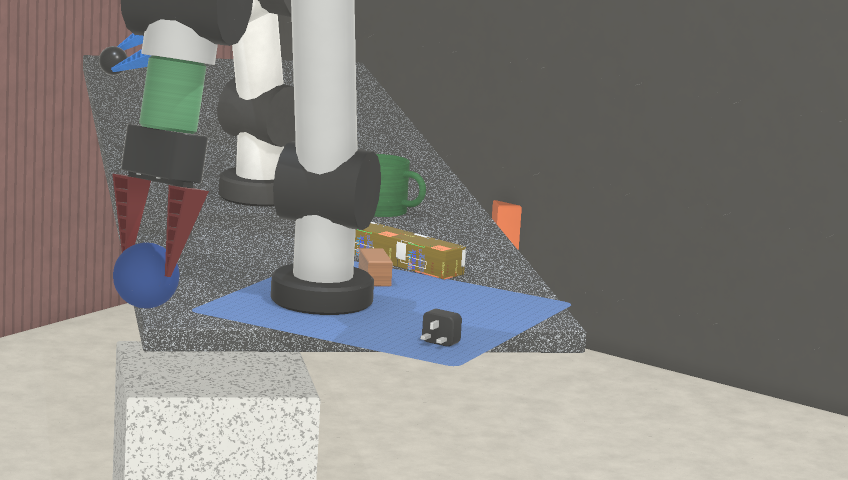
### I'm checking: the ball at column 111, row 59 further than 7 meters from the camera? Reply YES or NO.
NO

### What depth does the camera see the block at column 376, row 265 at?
That's 3.08 meters.

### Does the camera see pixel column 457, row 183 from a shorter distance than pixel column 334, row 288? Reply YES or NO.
NO

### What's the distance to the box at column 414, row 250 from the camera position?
The depth is 3.17 meters.

